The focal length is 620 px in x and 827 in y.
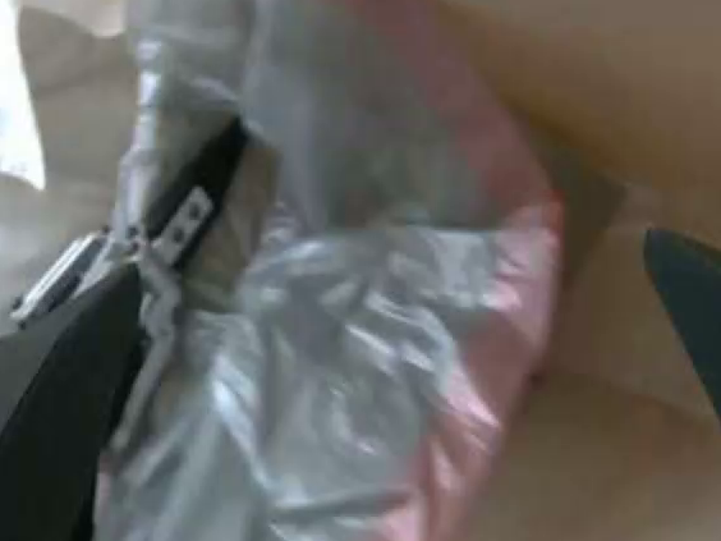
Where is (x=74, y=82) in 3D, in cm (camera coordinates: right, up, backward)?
(-21.5, 10.6, -45.5)

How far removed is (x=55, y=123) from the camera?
1.520 ft

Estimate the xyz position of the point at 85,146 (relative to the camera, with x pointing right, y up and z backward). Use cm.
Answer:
(-21.9, 7.4, -48.4)

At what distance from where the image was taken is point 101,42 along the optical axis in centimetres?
44.5

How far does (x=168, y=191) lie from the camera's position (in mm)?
249

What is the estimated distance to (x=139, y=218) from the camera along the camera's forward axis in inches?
9.65

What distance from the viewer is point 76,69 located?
1.469ft

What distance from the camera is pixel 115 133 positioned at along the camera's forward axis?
1.619ft

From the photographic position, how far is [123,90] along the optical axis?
48.4 cm

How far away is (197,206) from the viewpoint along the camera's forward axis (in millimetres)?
251

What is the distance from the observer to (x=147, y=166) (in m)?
0.247
